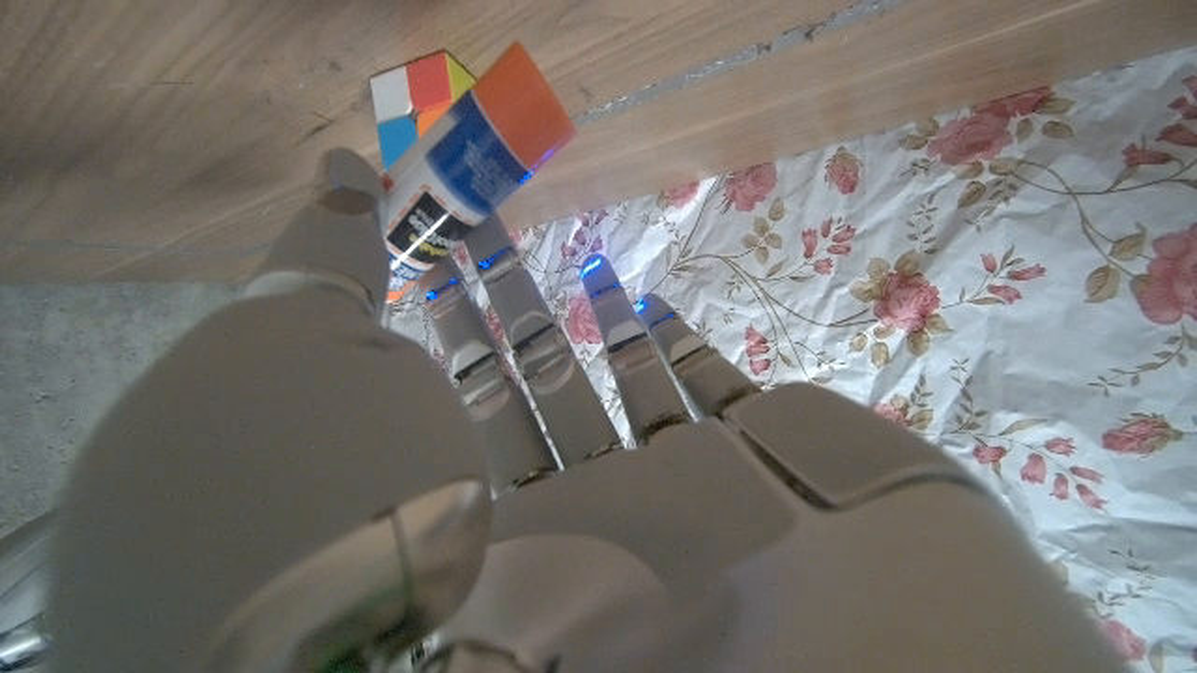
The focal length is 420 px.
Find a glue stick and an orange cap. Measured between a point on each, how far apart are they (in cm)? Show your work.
Glue stick: at (492, 141), depth ≈ 10.8 cm
Orange cap: at (517, 100), depth ≈ 10.6 cm
Offset in the image plane ≈ 1.1 cm
Depth offset = 10.8 - 10.6 = 0.2 cm
Distance = √(offset in the image plane² + depth offset²) = √(1.1² + 0.2²) = 1.1 cm
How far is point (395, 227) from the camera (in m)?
0.117
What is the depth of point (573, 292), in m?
0.635
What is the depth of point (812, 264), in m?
0.476
